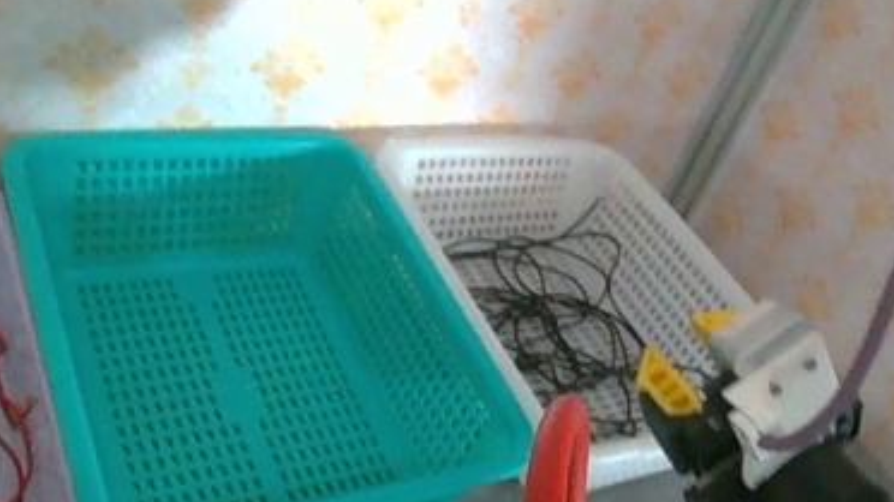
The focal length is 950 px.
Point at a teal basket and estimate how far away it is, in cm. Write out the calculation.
Location: (277, 387)
Edge pixels: (50, 380), (438, 276)
Apparent size = √((438 − 50)² + (380 − 276)²) = 402 px
Actual size ≈ 26.2 cm
Depth = focal length × actual size / apparent size = 950 × 26.2 / 402 = 61.9 cm
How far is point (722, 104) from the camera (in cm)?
101.8
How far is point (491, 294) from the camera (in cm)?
83.9
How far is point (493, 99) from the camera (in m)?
0.867
